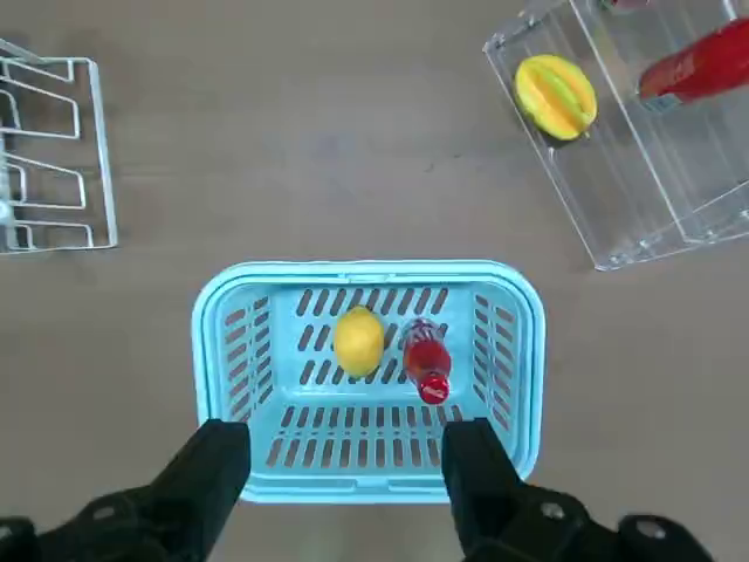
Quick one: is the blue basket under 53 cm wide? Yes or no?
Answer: Yes.
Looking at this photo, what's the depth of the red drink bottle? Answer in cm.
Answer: 45.7 cm.
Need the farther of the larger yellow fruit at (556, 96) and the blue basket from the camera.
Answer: The larger yellow fruit.
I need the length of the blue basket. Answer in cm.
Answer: 32.4 cm.
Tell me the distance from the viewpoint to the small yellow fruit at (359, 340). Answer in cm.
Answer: 53.8 cm.
